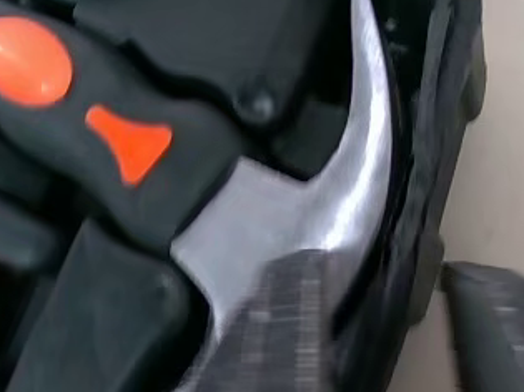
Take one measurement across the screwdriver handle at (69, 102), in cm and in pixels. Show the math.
Actual size: about 3.0 cm
Edges: (31, 155), (109, 48)
Apparent size = sqrt((109 - 31)^2 + (155 - 48)^2) = 132 px
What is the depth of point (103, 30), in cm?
15.5
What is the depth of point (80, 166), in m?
0.14
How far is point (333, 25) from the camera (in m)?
0.12
